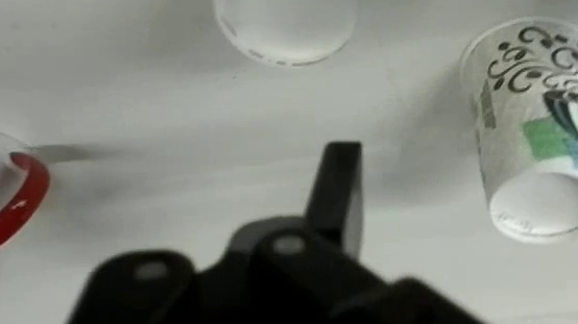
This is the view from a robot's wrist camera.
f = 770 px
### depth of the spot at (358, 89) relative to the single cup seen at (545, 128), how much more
Roughly 11.4 cm

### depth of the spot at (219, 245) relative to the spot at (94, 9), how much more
Roughly 15.0 cm

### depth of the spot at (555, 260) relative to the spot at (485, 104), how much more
Roughly 17.2 cm

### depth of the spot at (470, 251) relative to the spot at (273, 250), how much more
Roughly 47.8 cm

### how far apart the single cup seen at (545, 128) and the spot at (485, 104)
Roughly 4.6 cm

